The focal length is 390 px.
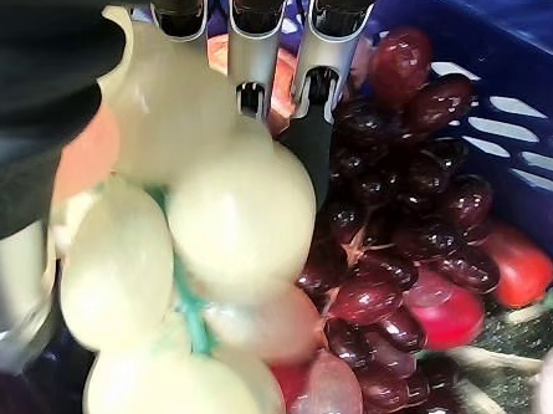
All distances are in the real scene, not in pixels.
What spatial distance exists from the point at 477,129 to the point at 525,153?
0.03 meters

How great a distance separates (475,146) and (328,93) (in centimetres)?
15.2

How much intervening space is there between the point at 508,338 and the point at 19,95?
1.103 ft

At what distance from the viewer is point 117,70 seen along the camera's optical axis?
82 millimetres

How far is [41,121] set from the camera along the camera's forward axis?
0.165ft

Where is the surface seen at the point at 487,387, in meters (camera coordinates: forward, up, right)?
(0.301, -0.124, 0.142)

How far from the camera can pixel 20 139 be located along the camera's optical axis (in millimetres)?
49

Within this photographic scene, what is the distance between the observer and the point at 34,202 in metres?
0.06

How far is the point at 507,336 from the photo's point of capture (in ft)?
0.99

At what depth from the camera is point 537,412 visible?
300 mm

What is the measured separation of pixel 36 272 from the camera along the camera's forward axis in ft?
0.24

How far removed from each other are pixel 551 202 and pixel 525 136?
4.8cm

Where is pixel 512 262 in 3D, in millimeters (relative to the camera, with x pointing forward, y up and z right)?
(279, -35, 147)

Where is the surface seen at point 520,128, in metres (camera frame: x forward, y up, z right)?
(0.223, 0.040, 0.122)

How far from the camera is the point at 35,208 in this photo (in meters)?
0.06

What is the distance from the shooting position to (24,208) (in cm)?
6.2

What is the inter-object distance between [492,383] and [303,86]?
0.888ft
